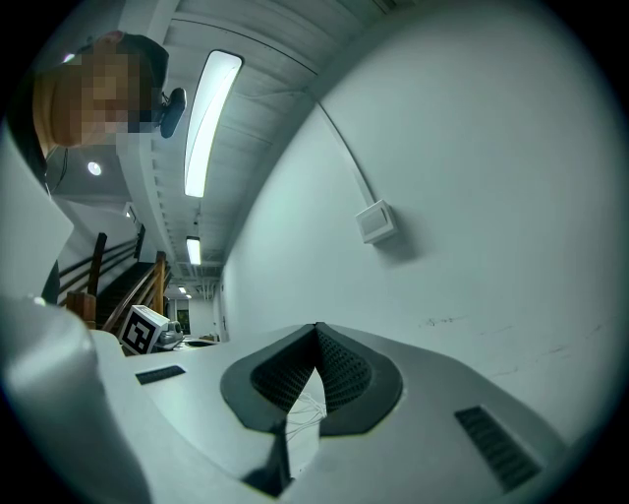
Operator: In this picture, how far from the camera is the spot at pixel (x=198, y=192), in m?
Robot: 1.097 m
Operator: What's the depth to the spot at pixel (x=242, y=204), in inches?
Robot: 71.4 in
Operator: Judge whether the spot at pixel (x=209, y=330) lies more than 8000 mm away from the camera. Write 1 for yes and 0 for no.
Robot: 0
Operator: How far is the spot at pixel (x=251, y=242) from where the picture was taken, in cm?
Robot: 133.3 cm
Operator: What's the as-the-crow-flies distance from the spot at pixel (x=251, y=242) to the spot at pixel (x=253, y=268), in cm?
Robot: 25.5 cm
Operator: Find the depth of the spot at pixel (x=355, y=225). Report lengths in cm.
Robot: 44.9 cm
